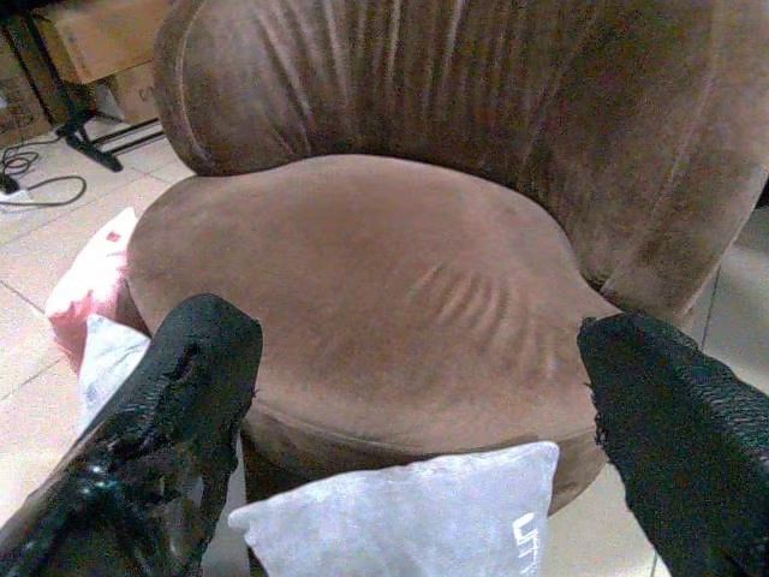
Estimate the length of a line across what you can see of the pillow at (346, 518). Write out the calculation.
True span ≈ 27.1 cm
Endpoints: (230, 524), (547, 508)
Apparent span = sqrt((547 - 230)^2 + (524 - 508)^2) = 317 px
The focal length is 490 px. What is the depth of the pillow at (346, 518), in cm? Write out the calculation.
Depth = focal length * true span / apparent span = 490 * 27.1 / 317 = 41.9 cm
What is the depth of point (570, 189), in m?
0.643
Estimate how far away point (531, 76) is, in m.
0.689
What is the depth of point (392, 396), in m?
0.479
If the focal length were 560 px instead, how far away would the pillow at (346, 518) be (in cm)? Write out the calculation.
Depth = focal length * true span / apparent span = 560 * 27.1 / 317 = 47.9 cm
